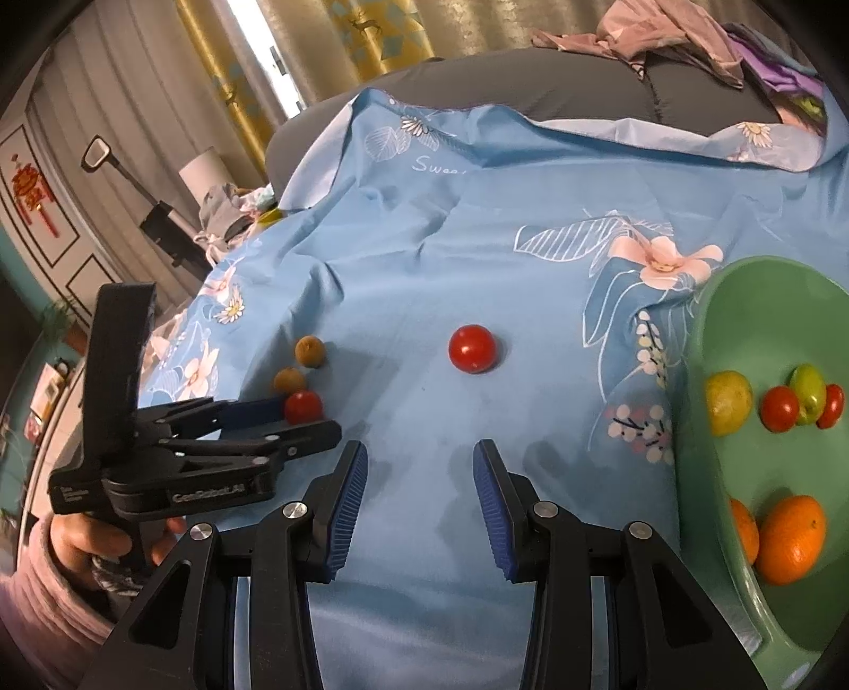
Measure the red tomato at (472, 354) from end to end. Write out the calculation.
Physical size ~ 3.0 cm
Endpoints: (472, 325), (472, 373)
Size in pixels = 373 - 325 = 48 px
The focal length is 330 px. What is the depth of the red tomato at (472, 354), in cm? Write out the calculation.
Depth = focal length * physical size / size in pixels = 330 * 3.0 / 48 = 20.6 cm
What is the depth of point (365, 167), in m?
0.448
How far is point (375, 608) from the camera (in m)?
0.120
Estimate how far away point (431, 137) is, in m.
0.437
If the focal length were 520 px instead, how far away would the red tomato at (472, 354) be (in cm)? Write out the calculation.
Depth = focal length * physical size / size in pixels = 520 * 3.0 / 48 = 32.5 cm
